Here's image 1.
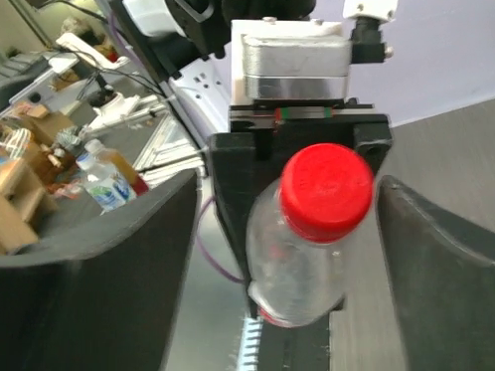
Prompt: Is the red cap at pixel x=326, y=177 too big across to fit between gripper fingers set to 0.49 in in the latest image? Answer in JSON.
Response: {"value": true}

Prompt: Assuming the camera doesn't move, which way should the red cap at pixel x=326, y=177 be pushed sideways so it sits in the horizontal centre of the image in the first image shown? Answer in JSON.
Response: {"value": "left"}

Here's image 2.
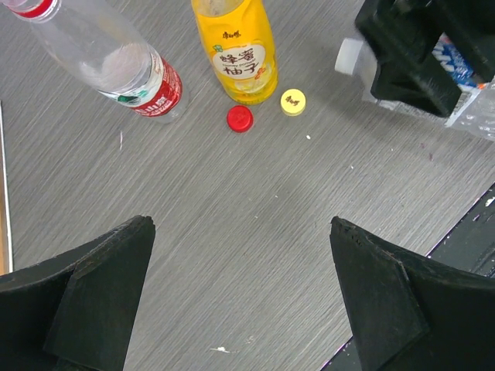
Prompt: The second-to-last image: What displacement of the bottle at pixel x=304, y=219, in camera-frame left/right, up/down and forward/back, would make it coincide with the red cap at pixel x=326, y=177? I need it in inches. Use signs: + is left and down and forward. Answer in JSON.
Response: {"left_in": -0.3, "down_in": -0.5, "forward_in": 0.2}

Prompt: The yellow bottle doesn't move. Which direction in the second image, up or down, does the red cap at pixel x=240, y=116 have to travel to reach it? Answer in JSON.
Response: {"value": "up"}

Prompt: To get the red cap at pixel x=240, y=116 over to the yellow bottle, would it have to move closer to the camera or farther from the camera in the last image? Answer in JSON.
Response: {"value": "closer"}

